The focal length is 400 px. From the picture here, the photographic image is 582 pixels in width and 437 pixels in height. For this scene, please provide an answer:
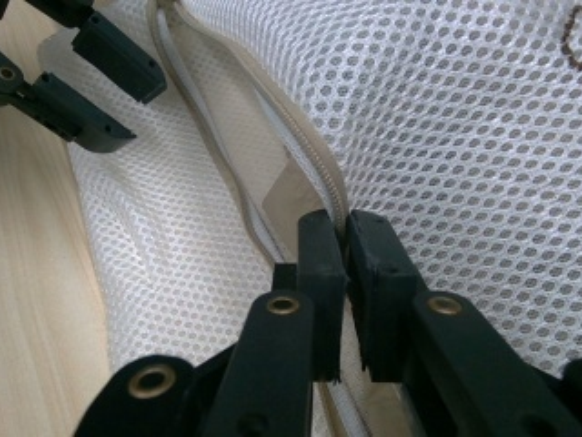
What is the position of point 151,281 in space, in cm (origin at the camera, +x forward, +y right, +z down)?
(17.3, -6.0, 2.7)

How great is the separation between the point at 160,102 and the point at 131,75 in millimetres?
27

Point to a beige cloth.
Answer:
(291, 193)

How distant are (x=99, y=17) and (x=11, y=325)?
0.139 metres

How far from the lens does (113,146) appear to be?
0.170m

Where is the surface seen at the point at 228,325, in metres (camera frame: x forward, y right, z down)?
(0.163, -0.026, 0.044)

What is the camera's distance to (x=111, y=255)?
0.179m

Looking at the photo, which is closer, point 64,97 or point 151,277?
point 64,97

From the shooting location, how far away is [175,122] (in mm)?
210

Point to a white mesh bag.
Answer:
(486,173)

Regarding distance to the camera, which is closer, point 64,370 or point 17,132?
point 64,370

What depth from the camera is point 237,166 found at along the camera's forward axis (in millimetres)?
195

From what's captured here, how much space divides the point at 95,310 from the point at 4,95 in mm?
91

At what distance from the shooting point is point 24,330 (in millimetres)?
172

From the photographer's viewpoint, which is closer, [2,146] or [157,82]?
[157,82]

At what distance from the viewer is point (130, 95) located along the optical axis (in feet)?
0.634

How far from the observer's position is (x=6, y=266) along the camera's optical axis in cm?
18.5

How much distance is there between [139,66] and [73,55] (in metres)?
0.058

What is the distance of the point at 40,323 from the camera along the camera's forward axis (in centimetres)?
17.3
